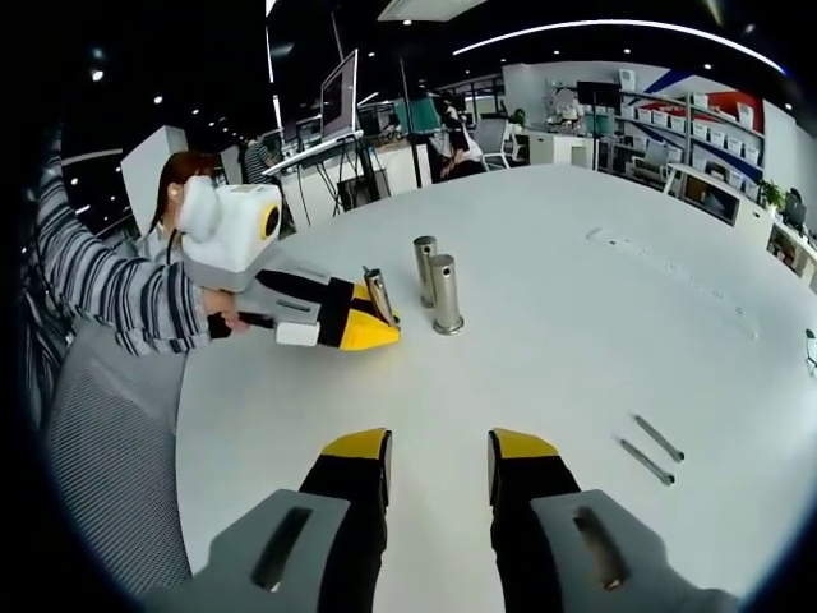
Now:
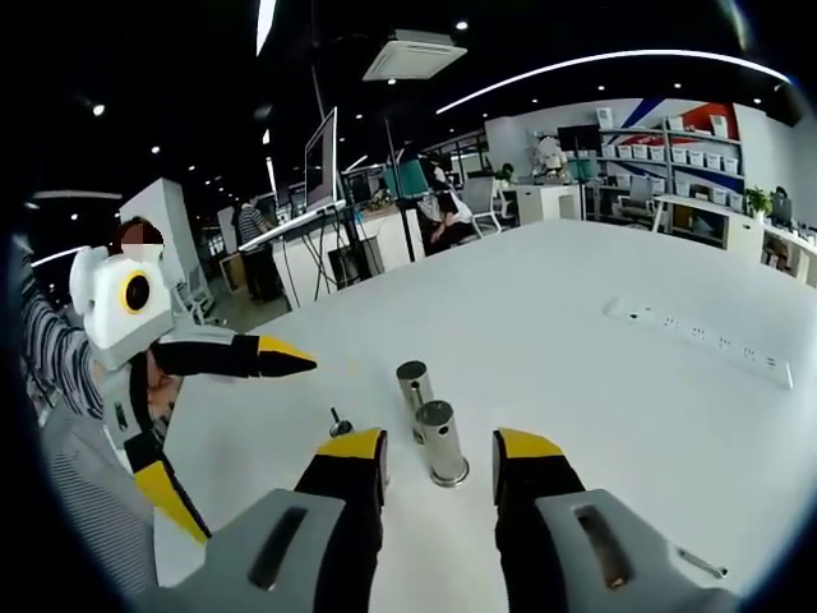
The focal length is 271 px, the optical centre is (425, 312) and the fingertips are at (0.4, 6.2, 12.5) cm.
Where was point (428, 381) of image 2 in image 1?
[436, 245]
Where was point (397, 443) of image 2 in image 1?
[406, 307]
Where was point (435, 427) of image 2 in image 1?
[440, 267]
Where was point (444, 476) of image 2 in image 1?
[444, 325]
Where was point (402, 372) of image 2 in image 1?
[418, 241]
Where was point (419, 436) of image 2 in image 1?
[426, 301]
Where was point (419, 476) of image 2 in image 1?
[423, 330]
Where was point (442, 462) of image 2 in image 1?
[443, 312]
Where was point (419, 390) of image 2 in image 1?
[429, 253]
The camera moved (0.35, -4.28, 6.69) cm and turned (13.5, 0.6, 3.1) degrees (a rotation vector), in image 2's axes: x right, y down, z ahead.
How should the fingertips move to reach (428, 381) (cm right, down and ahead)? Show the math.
In image 1: (436, 245)
Lens distortion: small
Corrected for the turn = (436, 245) rotated by (-13.5, -0.6, -3.1) degrees = (431, 310)
Parallax in y = 310 - 381 = -71 px
Pixels from centre = 310 - 312 = -2 px
Depth = (focal length * move down - pixels from centre * move ahead) / parallax = (271 * (-4.28) - (-2) * 6.69) / (-71) = (-1159.88 - (-13.38)) / (-71) = -1146.5 / (-71) = 16.1 cm
Right of the camera = (x - centre x) * depth / focal length = (428 - 425) * 16.1 / 271 = 0.2 cm
Down from the camera = (y - centre y) * depth / focal length = (381 - 312) * 16.1 / 271 = 4.1 cm
Offset = (right, down, depth) - fingertips = (0.2, 4.1, 16.1) - (0.4, 6.2, 12.5) = (-0.2, -2.1, 3.6) cm
Between the fingers? no
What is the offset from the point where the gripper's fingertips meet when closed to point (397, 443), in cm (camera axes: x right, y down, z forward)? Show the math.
In image 1: (406, 307)
Lens distortion: too large to triangulate
Depth: about 19.1 cm
Right of the camera: about -2.1 cm
Down from the camera: about 10.1 cm
Offset = (right, down, depth) - fingertips = (-2.1, 10.1, 19.1) - (0.4, 6.2, 12.5) = (-2.5, 3.9, 6.6) cm
Between the fingers? no
